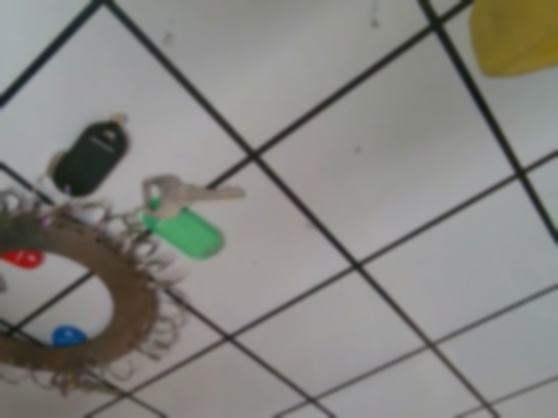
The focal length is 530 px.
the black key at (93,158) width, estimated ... 0.9 in
